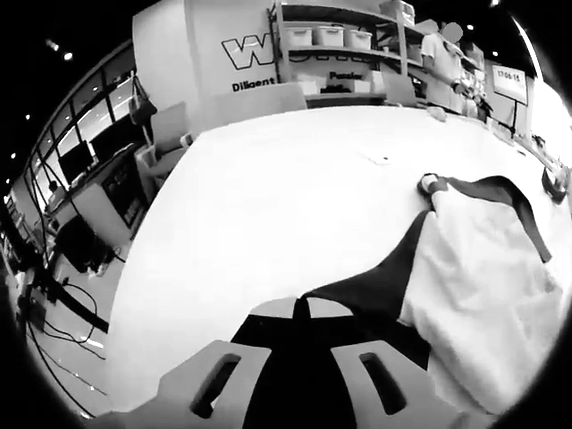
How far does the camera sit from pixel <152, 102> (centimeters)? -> 145.5 cm.
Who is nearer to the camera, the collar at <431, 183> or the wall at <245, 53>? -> The collar.
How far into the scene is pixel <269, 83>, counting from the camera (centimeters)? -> 197.8 cm.
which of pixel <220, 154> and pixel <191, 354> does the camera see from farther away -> Pixel <220, 154>.
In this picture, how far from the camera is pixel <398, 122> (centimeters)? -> 55.6 cm.
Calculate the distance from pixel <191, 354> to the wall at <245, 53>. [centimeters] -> 263.1 cm.
